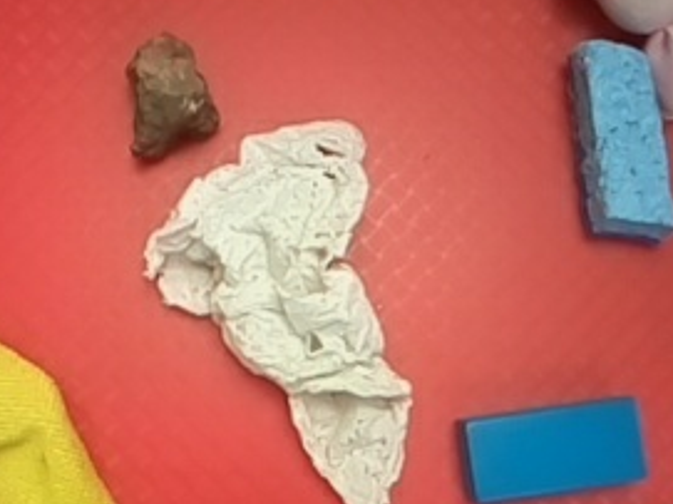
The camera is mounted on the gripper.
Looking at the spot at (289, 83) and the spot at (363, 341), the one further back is the spot at (289, 83).
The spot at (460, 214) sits 11.6 in from the camera.
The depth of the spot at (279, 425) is 10.8 in.
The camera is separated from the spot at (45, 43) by 11.7 in.
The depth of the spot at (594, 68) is 11.4 in.
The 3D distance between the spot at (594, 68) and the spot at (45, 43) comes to 7.5 in.
